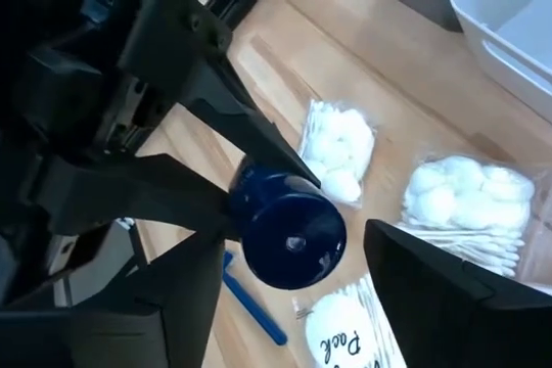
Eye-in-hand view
left/right shift for the white bin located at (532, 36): 18.9 centimetres to the right
viewer distance to the white bin: 25.2 centimetres
TCP vertical move in camera frame for the white bin: Up
